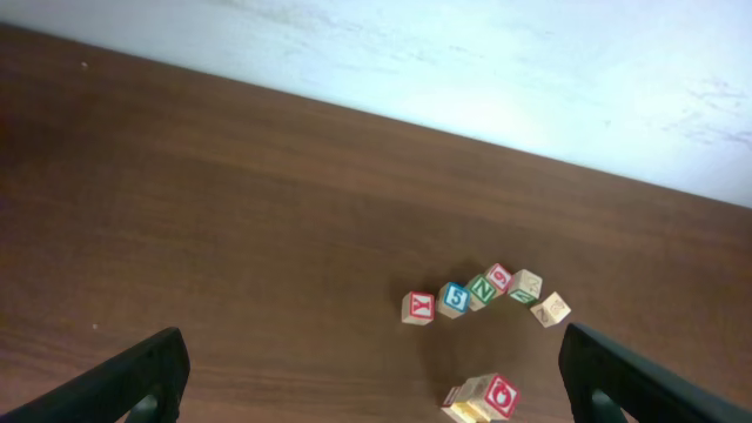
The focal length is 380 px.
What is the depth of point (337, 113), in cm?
59.4
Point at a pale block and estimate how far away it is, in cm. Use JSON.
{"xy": [418, 300], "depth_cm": 44.7}
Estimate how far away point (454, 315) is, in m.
0.466
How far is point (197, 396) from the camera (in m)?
0.375
